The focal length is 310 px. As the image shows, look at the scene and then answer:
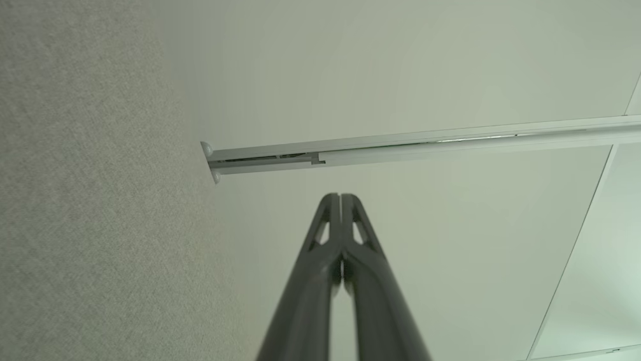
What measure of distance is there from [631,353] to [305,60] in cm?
189.4

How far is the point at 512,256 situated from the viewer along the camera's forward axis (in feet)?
3.101

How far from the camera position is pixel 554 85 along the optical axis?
67.4cm

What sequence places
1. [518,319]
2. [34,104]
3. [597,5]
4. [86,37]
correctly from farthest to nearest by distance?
1. [518,319]
2. [597,5]
3. [86,37]
4. [34,104]

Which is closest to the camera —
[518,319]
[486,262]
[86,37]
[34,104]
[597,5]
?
[34,104]

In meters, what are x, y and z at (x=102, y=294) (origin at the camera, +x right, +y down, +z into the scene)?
(-0.139, 0.073, 0.206)

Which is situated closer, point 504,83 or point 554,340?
point 504,83

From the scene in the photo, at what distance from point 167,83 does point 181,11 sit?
1.217 ft

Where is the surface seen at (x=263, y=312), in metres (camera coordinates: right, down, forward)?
(-0.185, 0.439, 1.050)

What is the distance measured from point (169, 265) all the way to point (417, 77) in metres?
0.608

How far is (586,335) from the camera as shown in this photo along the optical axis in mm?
1163

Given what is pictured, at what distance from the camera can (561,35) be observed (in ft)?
2.026

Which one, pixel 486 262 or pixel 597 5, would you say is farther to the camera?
pixel 486 262

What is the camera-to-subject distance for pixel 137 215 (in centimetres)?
25.3

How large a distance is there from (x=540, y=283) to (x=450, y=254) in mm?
396

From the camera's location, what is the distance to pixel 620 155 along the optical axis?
0.738 meters

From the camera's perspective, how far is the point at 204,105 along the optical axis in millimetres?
709

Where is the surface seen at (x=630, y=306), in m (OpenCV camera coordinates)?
(1.212, 0.496, 1.069)

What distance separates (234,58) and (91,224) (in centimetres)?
53.2

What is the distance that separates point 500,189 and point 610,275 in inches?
24.60

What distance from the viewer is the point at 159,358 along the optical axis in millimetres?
255

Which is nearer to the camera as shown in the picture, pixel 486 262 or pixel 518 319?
pixel 486 262

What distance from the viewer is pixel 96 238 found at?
20.7cm
